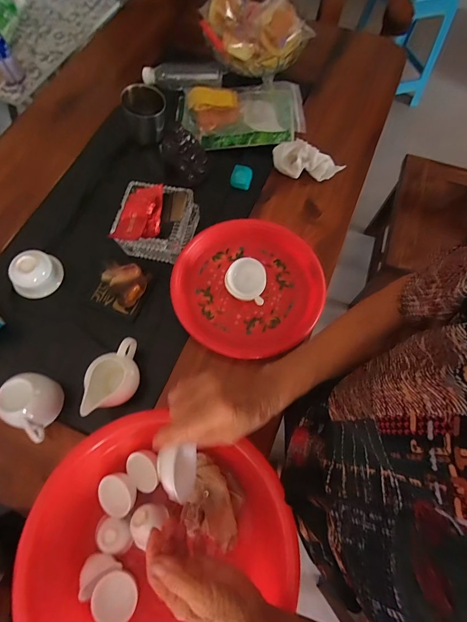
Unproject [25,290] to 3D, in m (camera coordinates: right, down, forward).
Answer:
(-0.366, -0.037, 0.570)

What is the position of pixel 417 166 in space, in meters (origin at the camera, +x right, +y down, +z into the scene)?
(0.607, -0.478, 1.079)

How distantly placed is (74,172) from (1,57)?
2.032ft

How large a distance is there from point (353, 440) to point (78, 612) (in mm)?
388

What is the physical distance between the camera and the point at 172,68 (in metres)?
0.753

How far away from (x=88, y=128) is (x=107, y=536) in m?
0.908

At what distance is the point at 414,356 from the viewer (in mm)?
262

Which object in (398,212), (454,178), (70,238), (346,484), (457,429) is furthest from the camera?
(398,212)

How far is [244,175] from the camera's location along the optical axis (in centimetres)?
65.2

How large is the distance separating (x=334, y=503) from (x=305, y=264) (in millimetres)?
388

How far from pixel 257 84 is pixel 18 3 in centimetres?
99.0

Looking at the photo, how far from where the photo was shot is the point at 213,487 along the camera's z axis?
41.7 cm

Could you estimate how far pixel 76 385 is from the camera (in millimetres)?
525

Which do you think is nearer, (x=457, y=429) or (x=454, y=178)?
(x=457, y=429)

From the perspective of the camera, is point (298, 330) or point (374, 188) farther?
point (374, 188)

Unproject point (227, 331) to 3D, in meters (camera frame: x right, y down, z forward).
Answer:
(-0.009, 0.035, 0.543)

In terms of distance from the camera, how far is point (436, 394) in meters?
0.216

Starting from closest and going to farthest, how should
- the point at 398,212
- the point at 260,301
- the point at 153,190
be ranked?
1. the point at 260,301
2. the point at 153,190
3. the point at 398,212

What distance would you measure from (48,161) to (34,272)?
426 millimetres

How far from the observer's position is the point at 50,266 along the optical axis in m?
0.583

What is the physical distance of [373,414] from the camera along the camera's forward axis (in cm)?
26.1

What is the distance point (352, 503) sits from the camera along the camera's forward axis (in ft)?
0.928

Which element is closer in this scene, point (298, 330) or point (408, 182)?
point (298, 330)
